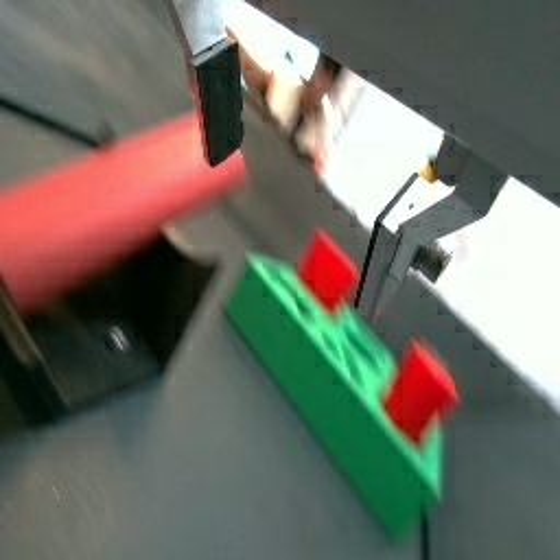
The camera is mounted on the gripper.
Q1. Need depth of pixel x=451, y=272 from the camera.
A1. I'd say 642 millimetres.

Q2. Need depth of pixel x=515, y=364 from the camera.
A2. I'd say 565 millimetres.

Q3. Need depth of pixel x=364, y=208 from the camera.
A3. I'd say 685 millimetres.

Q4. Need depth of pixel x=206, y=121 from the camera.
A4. I'd say 149 millimetres.

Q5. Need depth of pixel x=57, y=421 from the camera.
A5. I'd say 159 millimetres.

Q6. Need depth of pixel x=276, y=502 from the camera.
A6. I'd say 219 millimetres.

